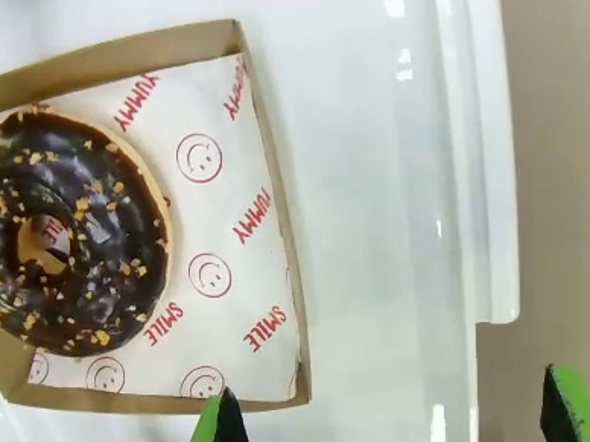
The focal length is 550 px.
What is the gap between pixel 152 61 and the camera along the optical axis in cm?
17.9

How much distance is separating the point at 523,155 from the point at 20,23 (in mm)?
194

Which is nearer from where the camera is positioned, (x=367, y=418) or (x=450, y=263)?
(x=450, y=263)

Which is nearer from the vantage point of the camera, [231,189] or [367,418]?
[231,189]

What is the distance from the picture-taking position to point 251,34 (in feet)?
0.583

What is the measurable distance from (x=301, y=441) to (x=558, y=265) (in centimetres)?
13.4

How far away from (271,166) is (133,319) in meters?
0.075

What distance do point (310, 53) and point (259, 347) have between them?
11.4 cm

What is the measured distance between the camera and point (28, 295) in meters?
0.191

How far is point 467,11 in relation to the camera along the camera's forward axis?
151mm

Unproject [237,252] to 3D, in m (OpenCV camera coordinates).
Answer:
(-0.021, 0.012, 0.205)

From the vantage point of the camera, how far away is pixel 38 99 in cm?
19.1

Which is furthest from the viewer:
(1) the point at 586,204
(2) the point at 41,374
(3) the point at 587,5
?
(2) the point at 41,374

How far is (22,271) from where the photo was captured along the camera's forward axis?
0.191 m

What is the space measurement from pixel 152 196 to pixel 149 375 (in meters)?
0.083

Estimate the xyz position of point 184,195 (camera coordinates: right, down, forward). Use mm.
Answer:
(-41, -10, 201)

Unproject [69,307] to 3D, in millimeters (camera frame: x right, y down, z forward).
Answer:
(-84, 31, 191)

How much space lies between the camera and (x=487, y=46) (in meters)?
0.153

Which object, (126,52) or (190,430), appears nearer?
(126,52)

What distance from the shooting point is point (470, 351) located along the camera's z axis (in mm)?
192

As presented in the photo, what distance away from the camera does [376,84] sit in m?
0.179

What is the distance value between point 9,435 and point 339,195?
0.743 feet

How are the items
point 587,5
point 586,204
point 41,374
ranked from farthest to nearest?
point 41,374
point 586,204
point 587,5
